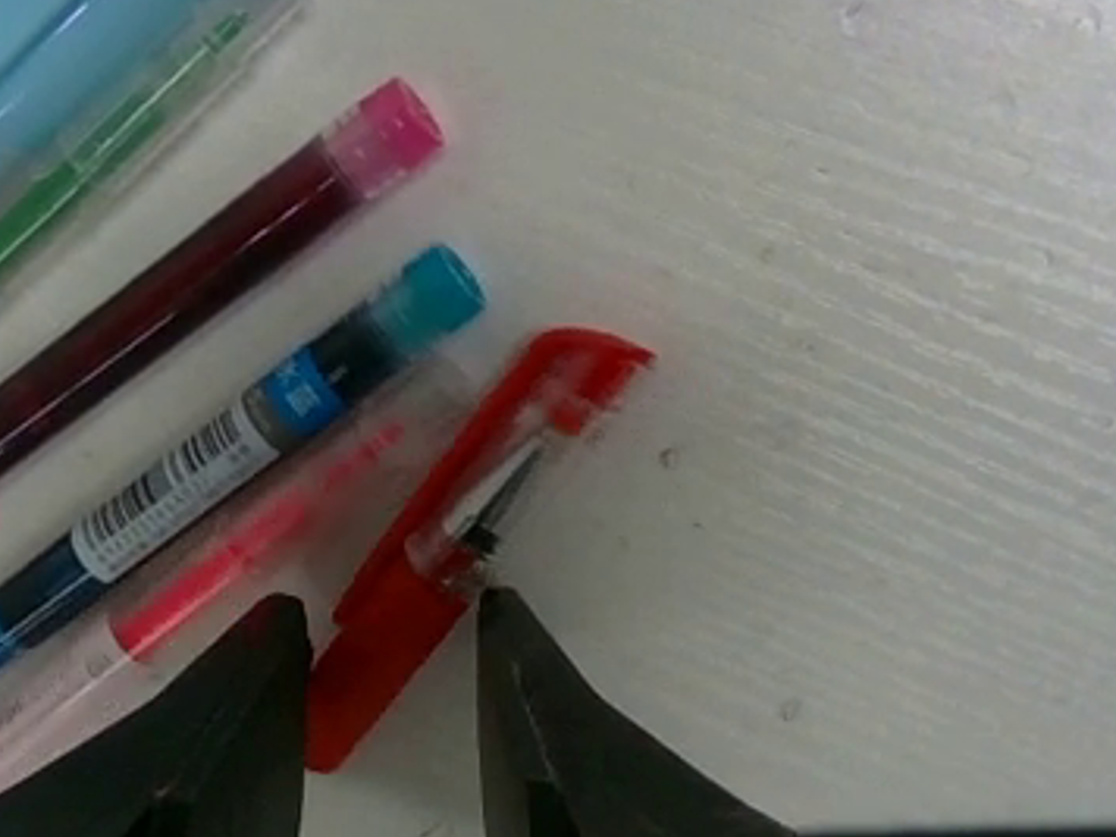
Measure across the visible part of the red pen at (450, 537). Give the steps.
Actual size ≈ 1.2 cm
Endpoints: (408, 507), (491, 568)
Size in pixels = √((491 - 408)² + (568 - 507)²) = 103 px
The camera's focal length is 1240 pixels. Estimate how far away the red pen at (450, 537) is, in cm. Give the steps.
Depth = focal length · actual size / size in pixels = 1240 · 1.2 / 103 = 14.4 cm
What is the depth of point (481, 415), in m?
0.142
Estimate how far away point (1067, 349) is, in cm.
12.6
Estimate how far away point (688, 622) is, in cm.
14.3
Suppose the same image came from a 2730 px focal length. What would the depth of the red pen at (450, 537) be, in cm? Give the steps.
Depth = focal length · actual size / size in pixels = 2730 · 1.2 / 103 = 31.8 cm
